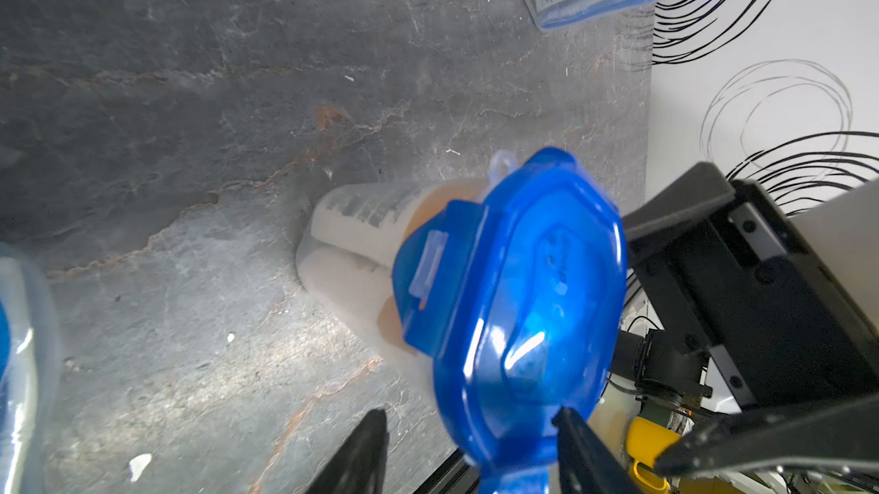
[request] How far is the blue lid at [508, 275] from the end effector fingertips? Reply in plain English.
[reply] About 4.2cm.
